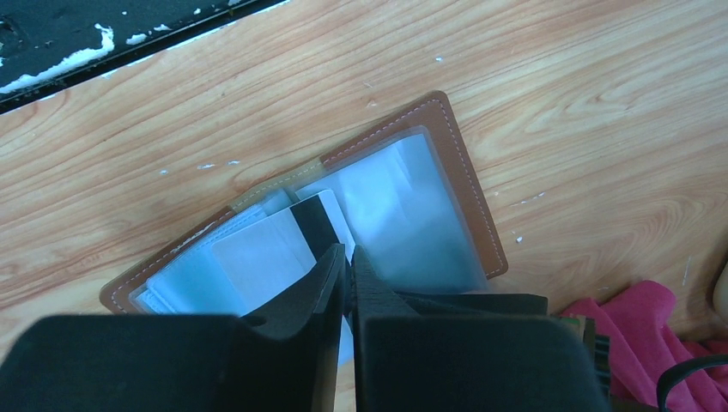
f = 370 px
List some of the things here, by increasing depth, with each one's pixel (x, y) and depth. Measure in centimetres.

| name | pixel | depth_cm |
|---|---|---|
| brown leather passport cover | [433, 112] | 15.5 |
| pink cloth | [643, 347] | 19.2 |

